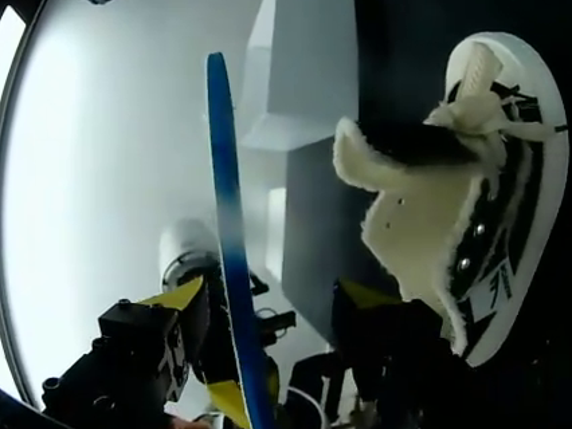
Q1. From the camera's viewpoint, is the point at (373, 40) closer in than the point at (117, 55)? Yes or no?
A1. Yes

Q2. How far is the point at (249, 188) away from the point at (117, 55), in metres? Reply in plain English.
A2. The actual distance between the point at (249, 188) and the point at (117, 55) is close to 1.19 metres.

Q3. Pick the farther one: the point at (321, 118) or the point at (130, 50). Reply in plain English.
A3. Of the two, the point at (321, 118) and the point at (130, 50), the farther is the point at (130, 50).

